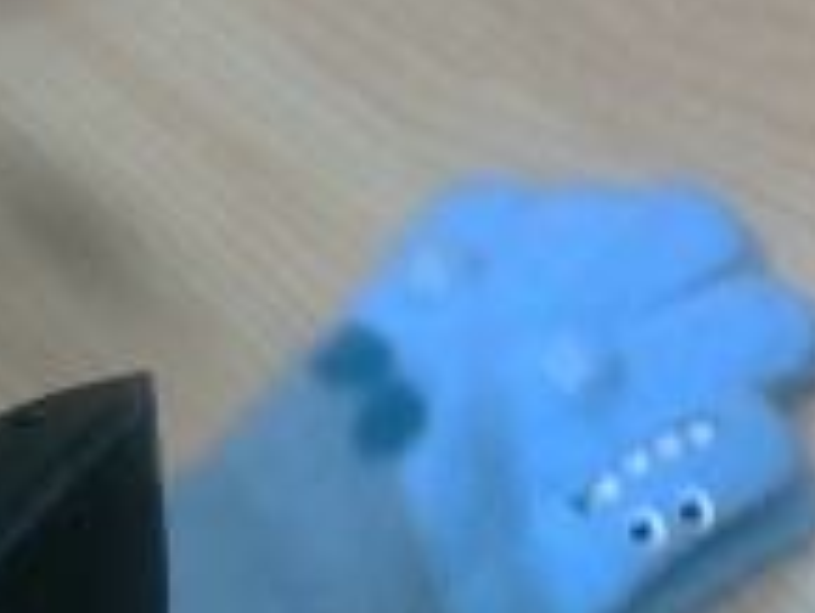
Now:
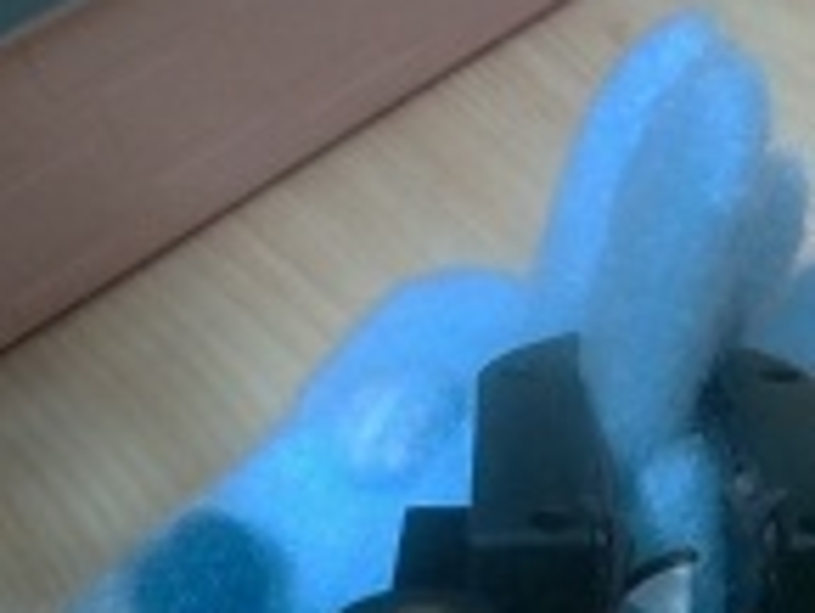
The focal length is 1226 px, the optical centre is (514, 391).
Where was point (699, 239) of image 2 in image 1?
out of view
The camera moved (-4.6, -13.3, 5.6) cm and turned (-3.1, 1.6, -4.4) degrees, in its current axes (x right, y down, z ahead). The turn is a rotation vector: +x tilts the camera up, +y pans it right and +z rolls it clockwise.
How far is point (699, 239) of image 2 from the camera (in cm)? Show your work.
Match in image 1: out of view, so can't triangulate
Estimated depth ≈ 9.1 cm
